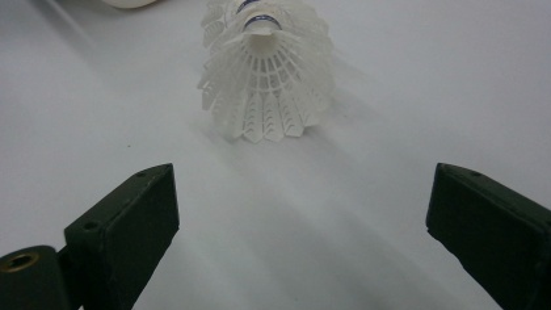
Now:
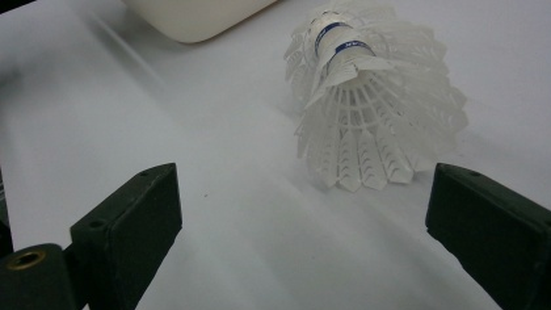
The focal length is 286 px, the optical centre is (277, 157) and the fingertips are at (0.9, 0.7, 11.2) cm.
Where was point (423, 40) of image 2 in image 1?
[314, 18]
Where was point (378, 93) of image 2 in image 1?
[283, 62]
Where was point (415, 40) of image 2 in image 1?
[309, 17]
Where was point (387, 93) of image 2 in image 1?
[288, 62]
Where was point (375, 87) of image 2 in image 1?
[281, 57]
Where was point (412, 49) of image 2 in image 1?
[309, 26]
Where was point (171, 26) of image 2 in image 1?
out of view
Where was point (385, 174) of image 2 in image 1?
[282, 129]
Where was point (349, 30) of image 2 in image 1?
[262, 6]
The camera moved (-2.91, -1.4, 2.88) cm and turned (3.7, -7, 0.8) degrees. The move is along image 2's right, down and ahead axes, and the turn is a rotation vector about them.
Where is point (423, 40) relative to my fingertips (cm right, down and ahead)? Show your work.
In image 1: (314, 18)
Lens distortion: small
With the camera's turn undone = (314, 18) rotated by (-3.7, 7, -0.8) degrees = (347, 37)
Shift in x = 347 - 423 = -76 px
Pixels from centre = 347 - 277 = 70 px
Depth = (focal length * move right - pixels from centre * move ahead) / shift = (286 * (-2.91) - 70 * 2.88) / (-76) = (-832.26 - 201.6) / (-76) = -1033.86 / (-76) = 13.6 cm
Right of the camera = (x - centre x) * depth / focal length = (423 - 277) * 13.6 / 286 = 6.9 cm
Down from the camera = (y - centre y) * depth / focal length = (40 - 157) * 13.6 / 286 = -5.6 cm
Offset = (right, down, depth) - fingertips = (6.9, -5.6, 13.6) - (0.9, 0.7, 11.2) = (6.0, -6.3, 2.4) cm
Between the fingers? no
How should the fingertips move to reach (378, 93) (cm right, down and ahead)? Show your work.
In image 1: (283, 62)
Lens distortion: small
With the camera's turn undone = (283, 62) rotated by (-3.7, 7, -0.8) degrees = (317, 81)
Shift in x = 317 - 378 = -61 px
Pixels from centre = 317 - 277 = 40 px
Depth = (focal length * move right - pixels from centre * move ahead) / shift = (286 * (-2.91) - 40 * 2.88) / (-61) = (-832.26 - 115.2) / (-61) = -947.46 / (-61) = 15.5 cm
Right of the camera = (x - centre x) * depth / focal length = (378 - 277) * 15.5 / 286 = 5.5 cm
Down from the camera = (y - centre y) * depth / focal length = (93 - 157) * 15.5 / 286 = -3.5 cm
Offset = (right, down, depth) - fingertips = (5.5, -3.5, 15.5) - (0.9, 0.7, 11.2) = (4.6, -4.2, 4.3) cm
Between the fingers? no
